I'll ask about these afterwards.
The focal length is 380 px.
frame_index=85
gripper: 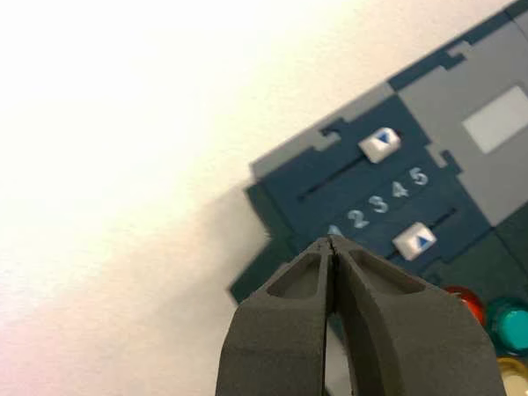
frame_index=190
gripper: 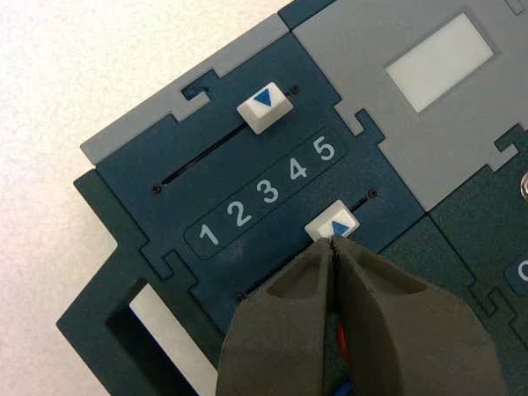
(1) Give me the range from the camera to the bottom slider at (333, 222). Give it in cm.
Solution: About 15.6 cm
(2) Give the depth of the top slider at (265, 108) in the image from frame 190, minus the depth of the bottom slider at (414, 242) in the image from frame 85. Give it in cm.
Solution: -5.9 cm
